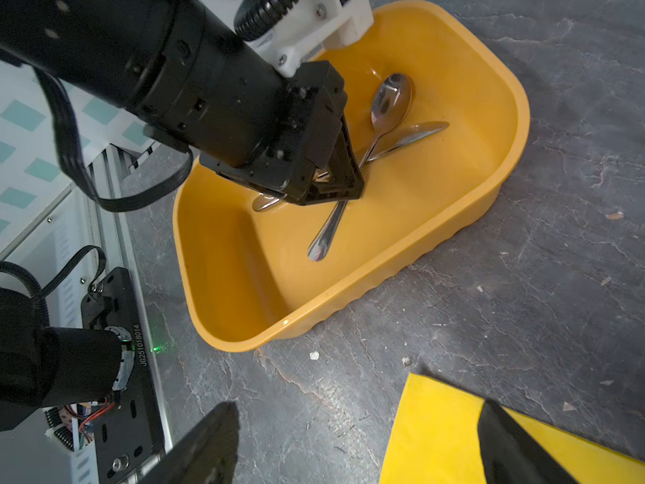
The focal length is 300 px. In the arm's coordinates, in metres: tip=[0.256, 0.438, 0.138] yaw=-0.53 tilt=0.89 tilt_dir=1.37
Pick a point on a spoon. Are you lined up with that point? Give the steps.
Spoon: pixel (392, 101)
Spot straight below the gripper: (416, 397)
Offset right in the image: about -0.002 m
Offset up in the image: about 0.215 m
Image right, in the arm's axes = (cos(yaw), sin(yaw)) = (cos(-0.53), sin(-0.53)) = (0.863, -0.506)
Image up, in the arm's axes = (-sin(yaw), cos(yaw)) = (0.506, 0.863)
Move = offset right * image right + offset up * image up = -0.002 * (0.863, -0.506) + 0.215 * (0.506, 0.863) = (0.107, 0.187) m
Target = tip + move = (0.256, 0.438) + (0.107, 0.187) = (0.363, 0.625) m
Distance to move = sqrt(0.107^2 + 0.187^2) = 0.215 m
Lined up (within 0.02 m)? 0.215 >= 0.02, so no
